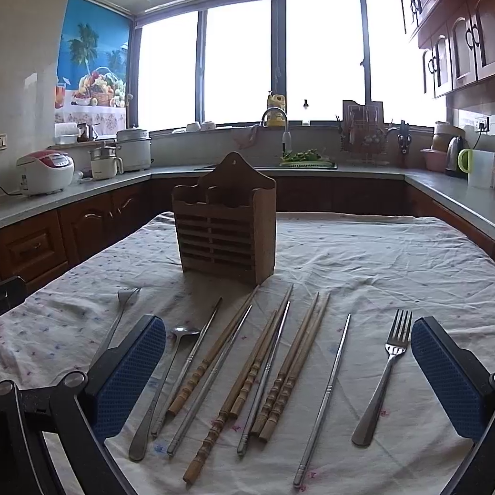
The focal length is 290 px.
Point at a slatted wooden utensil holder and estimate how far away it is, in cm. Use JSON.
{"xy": [227, 229], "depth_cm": 39.9}
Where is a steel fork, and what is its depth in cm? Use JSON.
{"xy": [117, 319], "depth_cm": 31.1}
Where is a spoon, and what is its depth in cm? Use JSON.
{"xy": [167, 374], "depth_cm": 23.7}
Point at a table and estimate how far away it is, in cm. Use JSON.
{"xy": [448, 267], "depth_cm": 44.9}
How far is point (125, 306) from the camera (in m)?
0.344
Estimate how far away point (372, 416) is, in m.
0.193
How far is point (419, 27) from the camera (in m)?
1.292
